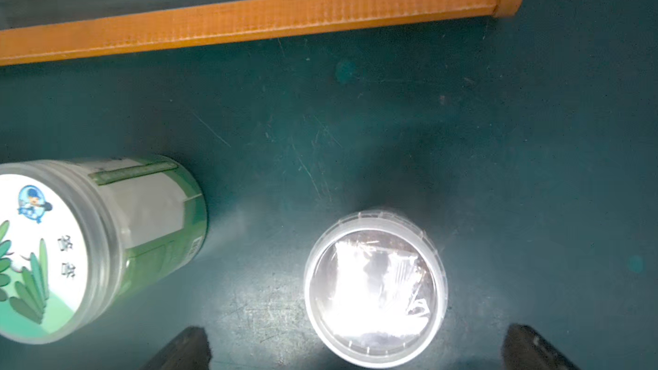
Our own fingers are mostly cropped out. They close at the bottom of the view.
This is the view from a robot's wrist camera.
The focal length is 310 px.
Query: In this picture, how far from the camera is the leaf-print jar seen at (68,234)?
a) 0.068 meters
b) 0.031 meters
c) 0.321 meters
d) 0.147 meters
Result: d) 0.147 meters
